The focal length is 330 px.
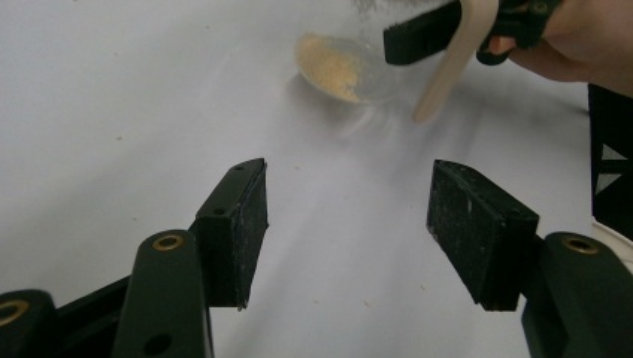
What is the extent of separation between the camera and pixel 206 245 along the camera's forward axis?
0.237ft

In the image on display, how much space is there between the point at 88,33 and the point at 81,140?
0.088 m

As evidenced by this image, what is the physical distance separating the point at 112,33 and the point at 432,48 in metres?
0.211

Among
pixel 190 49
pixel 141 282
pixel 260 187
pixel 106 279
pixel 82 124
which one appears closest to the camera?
pixel 141 282

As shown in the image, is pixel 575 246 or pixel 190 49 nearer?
pixel 575 246

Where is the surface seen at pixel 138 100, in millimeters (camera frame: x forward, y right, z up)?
(202, -112, 49)

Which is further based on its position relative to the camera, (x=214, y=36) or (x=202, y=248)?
(x=214, y=36)

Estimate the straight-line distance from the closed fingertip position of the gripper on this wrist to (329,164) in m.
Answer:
0.106

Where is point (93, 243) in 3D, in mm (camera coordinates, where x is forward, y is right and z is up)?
(156, -108, -31)

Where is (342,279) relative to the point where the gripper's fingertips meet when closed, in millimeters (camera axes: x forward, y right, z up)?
(69, 5, -54)

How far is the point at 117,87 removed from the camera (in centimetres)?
20.2

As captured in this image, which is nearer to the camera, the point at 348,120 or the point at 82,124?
the point at 82,124

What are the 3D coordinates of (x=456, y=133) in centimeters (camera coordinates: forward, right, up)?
(26.7, 11.5, 3.8)

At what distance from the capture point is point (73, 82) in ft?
0.642

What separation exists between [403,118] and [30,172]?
24.0cm

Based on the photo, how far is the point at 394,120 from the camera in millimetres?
256

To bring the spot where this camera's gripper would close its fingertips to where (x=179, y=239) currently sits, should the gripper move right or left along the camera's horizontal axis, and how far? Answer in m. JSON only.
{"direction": "left", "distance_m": 0.039}

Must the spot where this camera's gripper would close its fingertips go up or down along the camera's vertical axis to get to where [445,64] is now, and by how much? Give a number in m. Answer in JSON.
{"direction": "up", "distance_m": 0.060}

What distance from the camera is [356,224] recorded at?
20.0cm

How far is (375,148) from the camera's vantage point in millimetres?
235

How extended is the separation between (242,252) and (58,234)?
0.130m

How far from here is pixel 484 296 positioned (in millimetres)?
77

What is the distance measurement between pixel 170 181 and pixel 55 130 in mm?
69

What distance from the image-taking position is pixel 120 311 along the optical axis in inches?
2.55

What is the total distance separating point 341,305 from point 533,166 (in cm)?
21.4

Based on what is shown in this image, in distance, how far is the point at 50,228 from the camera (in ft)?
0.505

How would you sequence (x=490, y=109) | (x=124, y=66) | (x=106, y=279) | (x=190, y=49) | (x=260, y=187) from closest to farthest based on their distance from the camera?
(x=260, y=187) < (x=106, y=279) < (x=124, y=66) < (x=190, y=49) < (x=490, y=109)
